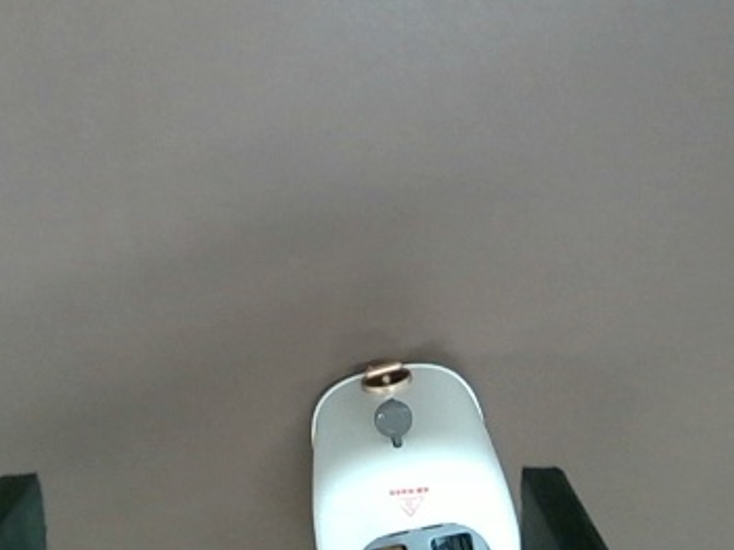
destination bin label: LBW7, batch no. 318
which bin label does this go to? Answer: It goes to the bin labelled LBW7.
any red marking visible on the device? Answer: Yes, there is.
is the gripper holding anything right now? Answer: It doesn't look like it's gripping anything; the jaws look open.
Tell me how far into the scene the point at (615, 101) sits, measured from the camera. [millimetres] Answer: 618 mm
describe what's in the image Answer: A white rounded device with a grey round plug, a gold-coloured ring at its top and a small red triangle mark sits against a plain grey-brown surface, with dark gripper tips at the bottom edges.
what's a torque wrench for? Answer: It tightens bolts or nuts to a set torque so they aren't left too loose or overtightened.
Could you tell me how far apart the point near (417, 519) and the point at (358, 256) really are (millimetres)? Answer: 211 mm
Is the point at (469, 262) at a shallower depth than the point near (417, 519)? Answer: no
